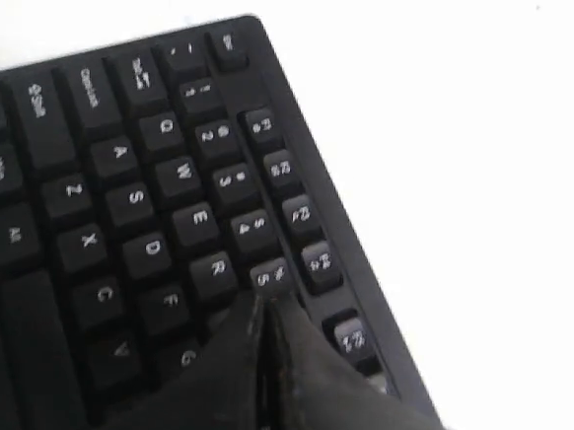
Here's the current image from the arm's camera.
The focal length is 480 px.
Question: In the gripper's frame of reference, is the keyboard at pixel [141, 181] up or down from the jaws' axis, and how much?
A: up by 24 mm
B: down by 24 mm
Answer: A

Question: If the hand keeps moving straight where it points, how far until the fingertips are level with the keyboard at pixel [141, 181]?
A: 37 mm
B: 67 mm
C: 121 mm
Answer: B

Question: sideways offset the keyboard at pixel [141, 181] vs gripper
A: right by 43 mm
B: left by 43 mm
Answer: B

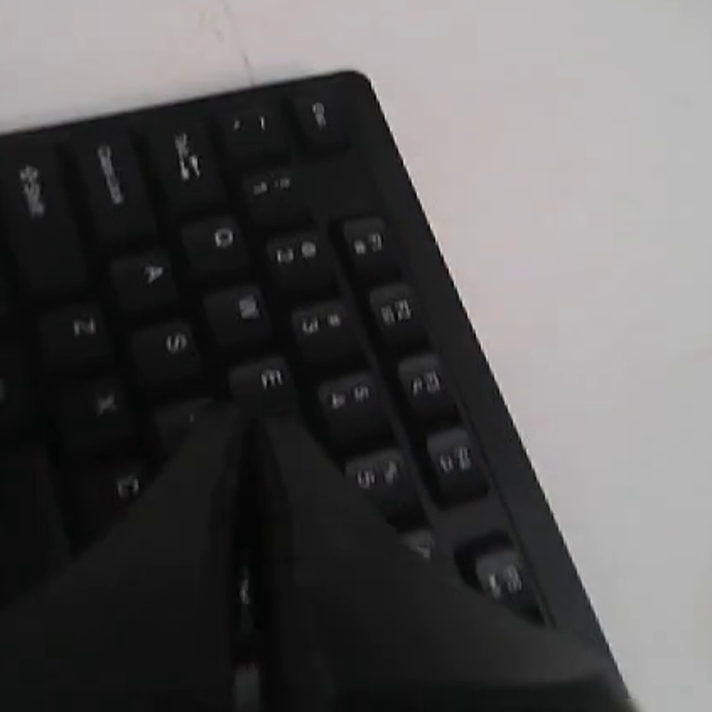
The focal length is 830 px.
Question: In the gripper's frame of reference, is the keyboard at pixel [63, 289] up or down from the jaws' axis, and how much?
Answer: up by 5 mm

Question: If the hand keeps moving straight where it points, how far until the fingertips are level with the keyboard at pixel [63, 289]?
A: 111 mm
B: 166 mm
C: 74 mm
Answer: C

Question: sideways offset the keyboard at pixel [63, 289] vs gripper
A: right by 39 mm
B: left by 39 mm
Answer: B

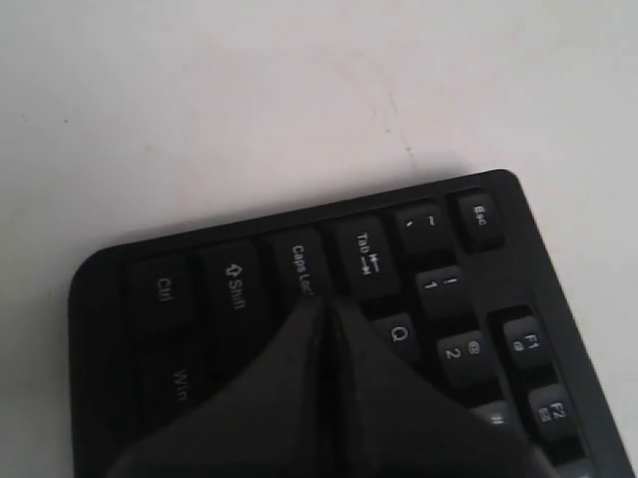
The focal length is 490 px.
Question: In the gripper's frame of reference, is the keyboard at pixel [444, 263] up or down from the jaws' axis, and how much?
Answer: up by 12 mm

Question: If the hand keeps moving straight where it points, how far until the fingertips are level with the keyboard at pixel [444, 263]?
A: 3 mm
B: 6 mm
C: 28 mm
D: 14 mm
Answer: C

Question: sideways offset the keyboard at pixel [444, 263] vs gripper
A: left by 35 mm
B: right by 35 mm
Answer: B

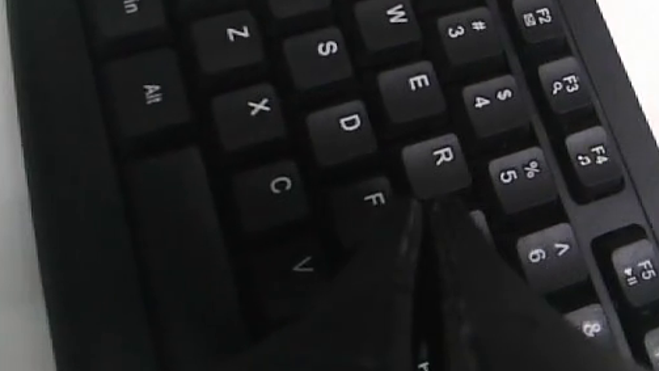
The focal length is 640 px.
Question: In the gripper's frame of reference, is the keyboard at pixel [279, 30] up or down from the jaws' axis, and how much?
A: down by 35 mm
B: up by 35 mm
Answer: B

Question: If the hand keeps moving straight where it points, how far until the fingertips are level with the keyboard at pixel [279, 30]?
A: 70 mm
B: 48 mm
Answer: B

Question: sideways offset the keyboard at pixel [279, 30] vs gripper
A: right by 33 mm
B: left by 33 mm
Answer: B

